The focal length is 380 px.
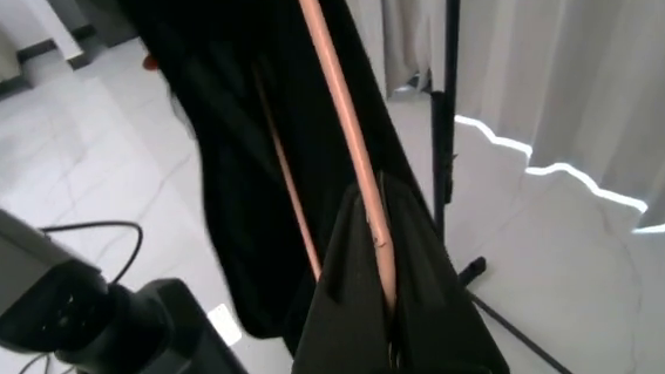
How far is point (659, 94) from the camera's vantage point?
1016 mm

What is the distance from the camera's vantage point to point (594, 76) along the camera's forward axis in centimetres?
115.6

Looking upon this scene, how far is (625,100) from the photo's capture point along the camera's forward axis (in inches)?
43.39

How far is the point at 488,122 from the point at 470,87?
16.9 centimetres

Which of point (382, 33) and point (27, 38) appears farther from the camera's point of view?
point (27, 38)

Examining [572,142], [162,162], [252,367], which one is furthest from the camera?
[162,162]

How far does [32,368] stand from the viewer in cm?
124.6

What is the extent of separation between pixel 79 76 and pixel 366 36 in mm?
2275

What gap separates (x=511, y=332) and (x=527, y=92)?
0.85 m

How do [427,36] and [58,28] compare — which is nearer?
[427,36]

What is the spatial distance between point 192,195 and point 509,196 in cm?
132.7

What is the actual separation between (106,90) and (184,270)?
1774 millimetres

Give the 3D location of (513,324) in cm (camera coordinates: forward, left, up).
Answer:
(108.4, -53.2, -40.4)

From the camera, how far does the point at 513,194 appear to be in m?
1.40

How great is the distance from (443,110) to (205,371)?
0.56 metres

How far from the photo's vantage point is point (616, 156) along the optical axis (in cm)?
121.3

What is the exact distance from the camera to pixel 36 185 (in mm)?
1991

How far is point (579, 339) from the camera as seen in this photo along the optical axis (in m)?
1.02

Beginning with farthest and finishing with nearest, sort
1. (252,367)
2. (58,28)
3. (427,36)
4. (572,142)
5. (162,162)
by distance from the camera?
(58,28)
(162,162)
(427,36)
(572,142)
(252,367)

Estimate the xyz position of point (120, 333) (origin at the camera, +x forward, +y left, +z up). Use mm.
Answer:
(377, 212, -147)

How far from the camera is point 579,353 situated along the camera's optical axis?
0.99 m

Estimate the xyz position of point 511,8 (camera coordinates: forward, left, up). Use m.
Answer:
(1.233, -0.592, 0.587)
